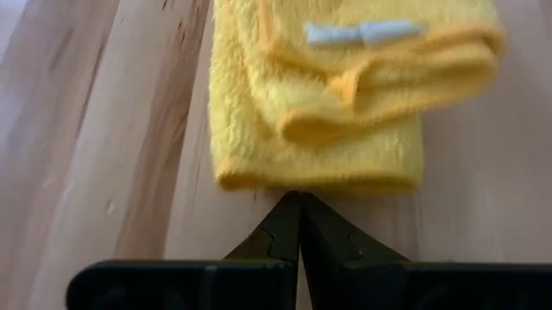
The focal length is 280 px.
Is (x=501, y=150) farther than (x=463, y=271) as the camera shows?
Yes

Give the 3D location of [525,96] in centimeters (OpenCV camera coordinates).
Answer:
(12.1, -3.0, 13.4)

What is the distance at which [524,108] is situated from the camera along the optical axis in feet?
0.434

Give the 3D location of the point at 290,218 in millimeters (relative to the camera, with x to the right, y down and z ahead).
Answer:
(3, 17, 79)

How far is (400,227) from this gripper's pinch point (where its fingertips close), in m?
0.041

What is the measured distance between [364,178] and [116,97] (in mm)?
111

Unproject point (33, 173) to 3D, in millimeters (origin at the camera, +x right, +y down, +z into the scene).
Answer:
(-99, 6, 112)

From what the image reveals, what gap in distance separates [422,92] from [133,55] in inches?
4.90

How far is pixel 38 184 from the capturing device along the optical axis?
0.111 meters

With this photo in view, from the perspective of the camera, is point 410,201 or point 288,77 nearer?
point 288,77

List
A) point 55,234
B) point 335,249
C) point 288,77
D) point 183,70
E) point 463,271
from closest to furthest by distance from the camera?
point 463,271
point 335,249
point 288,77
point 55,234
point 183,70

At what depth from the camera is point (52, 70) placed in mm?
126

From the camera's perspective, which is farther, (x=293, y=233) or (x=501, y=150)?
(x=501, y=150)

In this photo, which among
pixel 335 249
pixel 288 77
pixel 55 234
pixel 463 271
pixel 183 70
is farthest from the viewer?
pixel 183 70

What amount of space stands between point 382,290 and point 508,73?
15.1cm

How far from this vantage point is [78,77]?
126 millimetres

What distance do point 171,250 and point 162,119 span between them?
0.182 feet

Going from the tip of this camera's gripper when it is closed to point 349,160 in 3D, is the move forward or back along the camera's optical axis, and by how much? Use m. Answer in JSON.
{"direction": "back", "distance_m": 0.020}

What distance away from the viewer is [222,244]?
108 mm

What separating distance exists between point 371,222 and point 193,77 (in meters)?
0.100

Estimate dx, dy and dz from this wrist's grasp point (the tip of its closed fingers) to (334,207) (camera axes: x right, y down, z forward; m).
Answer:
(0.012, 0.001, 0.003)

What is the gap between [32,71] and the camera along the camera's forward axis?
4.95 inches

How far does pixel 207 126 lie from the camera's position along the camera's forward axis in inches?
4.80

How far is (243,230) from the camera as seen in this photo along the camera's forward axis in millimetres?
110

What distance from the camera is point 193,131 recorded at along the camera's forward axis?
121 millimetres

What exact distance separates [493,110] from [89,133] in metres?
0.184

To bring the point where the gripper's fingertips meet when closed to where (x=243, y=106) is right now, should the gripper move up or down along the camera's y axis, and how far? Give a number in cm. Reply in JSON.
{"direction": "up", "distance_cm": 3.6}
